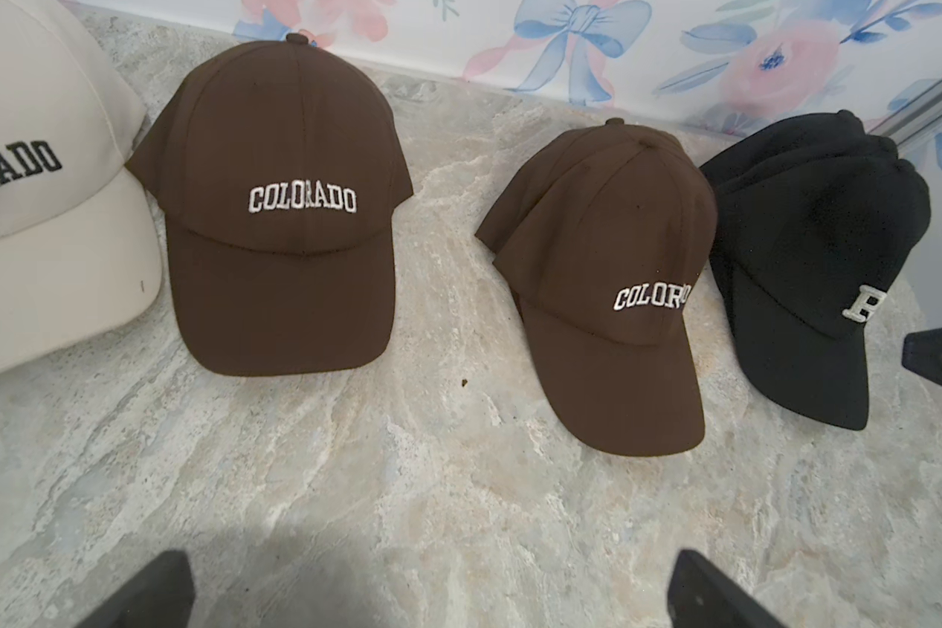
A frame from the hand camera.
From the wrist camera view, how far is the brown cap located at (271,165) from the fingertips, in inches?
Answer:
11 inches.
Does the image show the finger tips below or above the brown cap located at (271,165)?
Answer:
Below.
